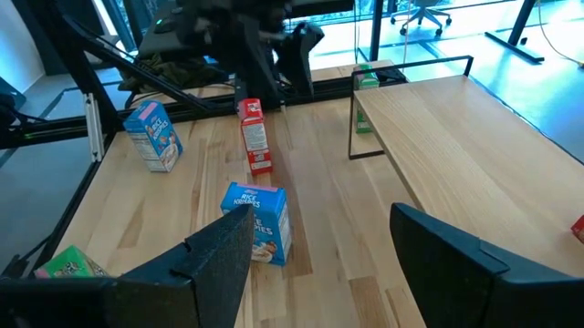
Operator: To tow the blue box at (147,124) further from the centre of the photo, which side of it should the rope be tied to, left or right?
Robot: left
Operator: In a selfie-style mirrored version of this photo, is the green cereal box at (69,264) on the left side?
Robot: no
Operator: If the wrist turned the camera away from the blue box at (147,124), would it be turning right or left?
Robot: right
